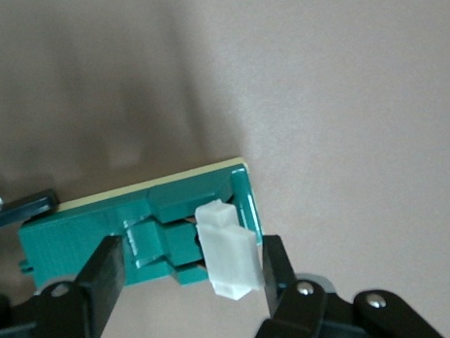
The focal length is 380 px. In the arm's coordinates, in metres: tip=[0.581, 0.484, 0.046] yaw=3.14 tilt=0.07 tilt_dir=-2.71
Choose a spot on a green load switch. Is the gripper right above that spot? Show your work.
Green load switch: pixel (151, 214)
Spot straight below the gripper: (189, 252)
Offset right in the image: about -0.018 m
Offset up in the image: about 0.013 m
Image right, in the arm's axes = (cos(yaw), sin(yaw)) = (cos(3.14), sin(3.14)) = (-1.000, 0.002)
Image up, in the arm's axes = (-sin(yaw), cos(yaw)) = (-0.002, -1.000)
Move = offset right * image right + offset up * image up = -0.018 * (-1.000, 0.002) + 0.013 * (-0.002, -1.000) = (0.018, -0.013) m
New position = tip + move = (0.581, 0.484) + (0.018, -0.013) = (0.599, 0.471) m
Length of the move = sqrt(0.018^2 + (-0.013)^2) = 0.022 m
Lined up (within 0.02 m)? 0.022 >= 0.02, so no
